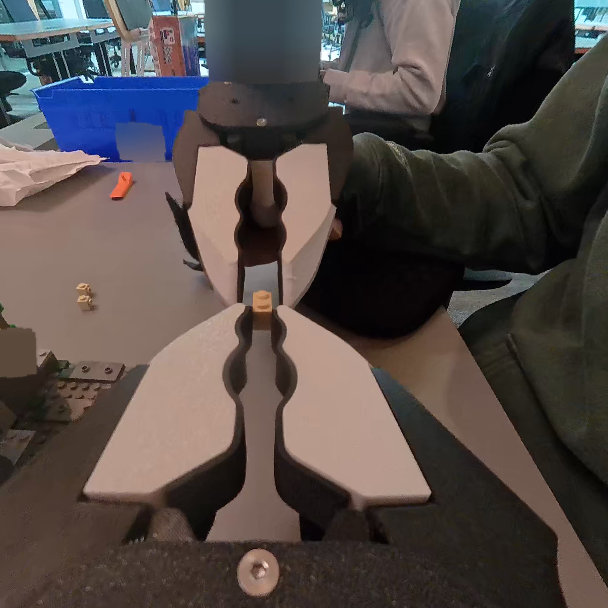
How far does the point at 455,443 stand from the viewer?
76mm

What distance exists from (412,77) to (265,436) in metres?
0.910

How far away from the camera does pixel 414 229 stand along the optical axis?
1.071ft

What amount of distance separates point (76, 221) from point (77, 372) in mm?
263

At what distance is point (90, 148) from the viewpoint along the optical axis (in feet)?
1.833

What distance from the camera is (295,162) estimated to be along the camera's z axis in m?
0.182

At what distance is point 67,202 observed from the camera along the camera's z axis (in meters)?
0.438

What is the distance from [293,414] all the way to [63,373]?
8.44 inches

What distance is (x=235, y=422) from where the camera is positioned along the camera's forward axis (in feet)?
0.243

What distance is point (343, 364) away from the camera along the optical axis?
0.097 meters

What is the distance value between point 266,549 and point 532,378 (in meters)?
0.245

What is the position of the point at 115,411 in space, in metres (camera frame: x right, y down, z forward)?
(-0.043, 0.025, 0.073)

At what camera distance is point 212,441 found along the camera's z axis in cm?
6.8

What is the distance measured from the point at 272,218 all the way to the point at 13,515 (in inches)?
7.49

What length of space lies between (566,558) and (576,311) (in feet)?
0.475

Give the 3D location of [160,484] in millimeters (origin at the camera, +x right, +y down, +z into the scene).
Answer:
(-27, 34, 58)

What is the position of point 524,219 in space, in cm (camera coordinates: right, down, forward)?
(18.6, -7.0, 33.2)

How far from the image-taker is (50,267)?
32.1cm
